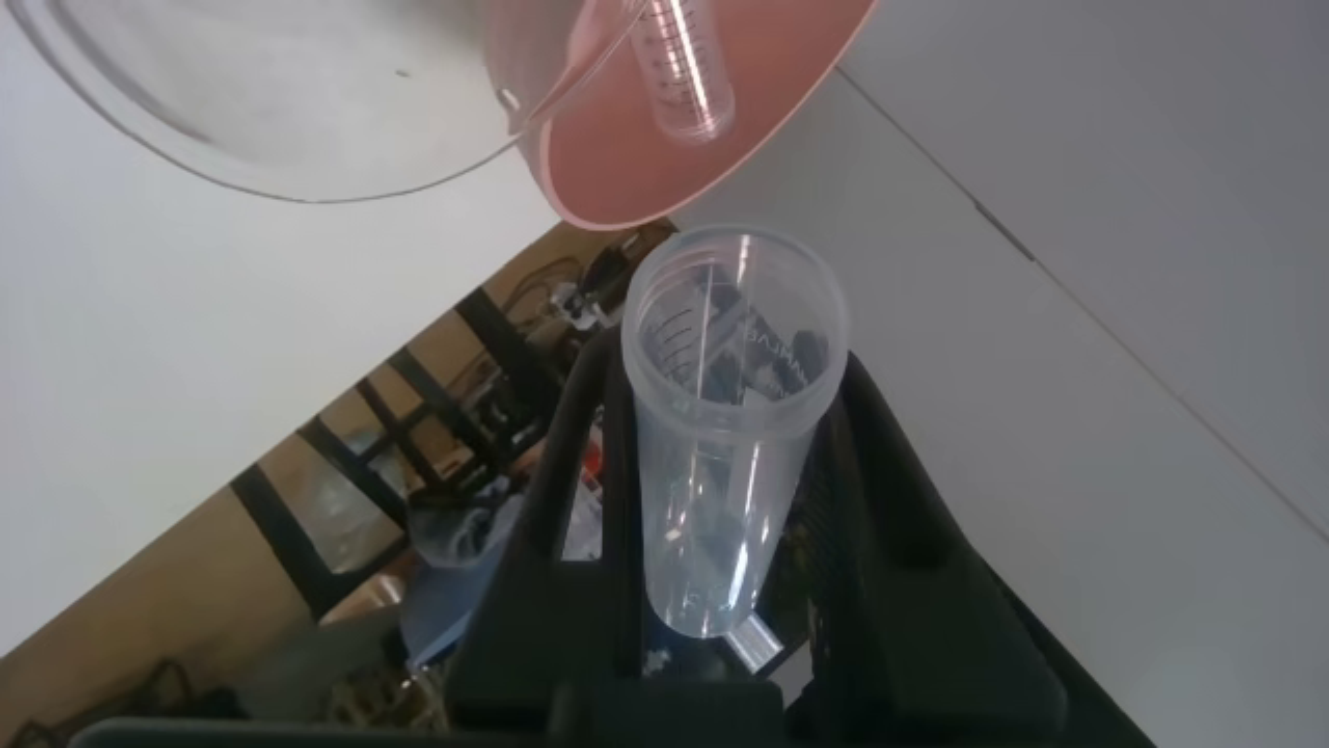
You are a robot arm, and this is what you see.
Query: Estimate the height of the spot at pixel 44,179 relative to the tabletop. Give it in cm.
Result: 0.0
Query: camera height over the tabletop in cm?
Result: 17.1
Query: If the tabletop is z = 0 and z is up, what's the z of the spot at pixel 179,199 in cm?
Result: 0.0
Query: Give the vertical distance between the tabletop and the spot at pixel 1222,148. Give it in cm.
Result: 19.5
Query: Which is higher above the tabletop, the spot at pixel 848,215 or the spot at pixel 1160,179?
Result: spot at pixel 1160,179
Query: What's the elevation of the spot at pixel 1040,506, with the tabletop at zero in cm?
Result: 31.0
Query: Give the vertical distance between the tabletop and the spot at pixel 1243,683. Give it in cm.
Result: 44.7
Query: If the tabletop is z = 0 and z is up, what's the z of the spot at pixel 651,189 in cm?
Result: 6.8
